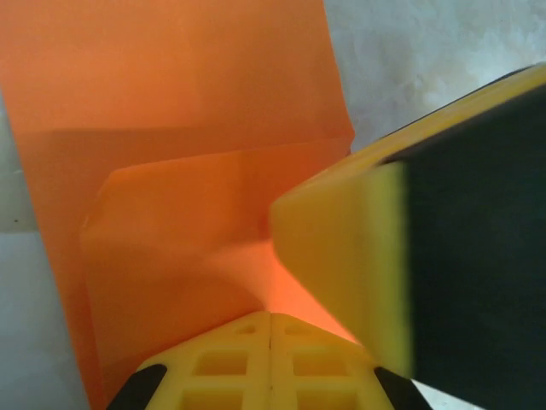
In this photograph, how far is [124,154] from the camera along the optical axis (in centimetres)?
7.7

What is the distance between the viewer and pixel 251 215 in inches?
3.72

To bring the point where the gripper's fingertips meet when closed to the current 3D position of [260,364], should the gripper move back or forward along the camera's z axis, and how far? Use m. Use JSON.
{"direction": "back", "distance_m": 0.029}

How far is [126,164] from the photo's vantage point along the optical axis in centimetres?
7.7

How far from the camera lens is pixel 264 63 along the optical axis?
10.0cm

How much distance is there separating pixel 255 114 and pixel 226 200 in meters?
0.03

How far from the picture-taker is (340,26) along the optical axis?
11.9cm

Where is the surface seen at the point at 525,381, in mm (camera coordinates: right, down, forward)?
(29, 20, 38)

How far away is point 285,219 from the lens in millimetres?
79

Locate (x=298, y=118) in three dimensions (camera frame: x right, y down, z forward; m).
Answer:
(0.010, -0.028, 0.106)

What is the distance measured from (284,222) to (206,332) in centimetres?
3.2

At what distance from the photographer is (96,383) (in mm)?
71

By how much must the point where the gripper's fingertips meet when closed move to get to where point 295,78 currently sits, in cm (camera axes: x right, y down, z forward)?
(0.8, -7.5, 1.3)

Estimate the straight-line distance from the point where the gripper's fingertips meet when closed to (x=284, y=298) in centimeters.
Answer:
1.0

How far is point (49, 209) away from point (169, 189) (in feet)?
0.08

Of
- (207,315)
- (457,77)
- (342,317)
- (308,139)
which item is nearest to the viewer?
(342,317)

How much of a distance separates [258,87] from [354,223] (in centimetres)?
6.0

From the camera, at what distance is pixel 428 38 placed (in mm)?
151

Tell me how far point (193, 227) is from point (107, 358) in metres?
0.03

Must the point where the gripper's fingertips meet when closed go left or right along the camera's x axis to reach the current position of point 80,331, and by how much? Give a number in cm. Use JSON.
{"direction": "left", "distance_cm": 4.0}

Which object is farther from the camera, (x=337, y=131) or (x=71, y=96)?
(x=337, y=131)

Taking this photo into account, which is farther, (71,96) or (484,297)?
(71,96)

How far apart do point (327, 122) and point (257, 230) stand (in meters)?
0.05

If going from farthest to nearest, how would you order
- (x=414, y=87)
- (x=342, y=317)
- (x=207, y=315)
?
(x=414, y=87), (x=207, y=315), (x=342, y=317)

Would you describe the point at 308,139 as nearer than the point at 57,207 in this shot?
No

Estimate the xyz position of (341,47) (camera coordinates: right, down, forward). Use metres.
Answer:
(0.026, -0.057, 0.119)

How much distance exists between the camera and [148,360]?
66 mm
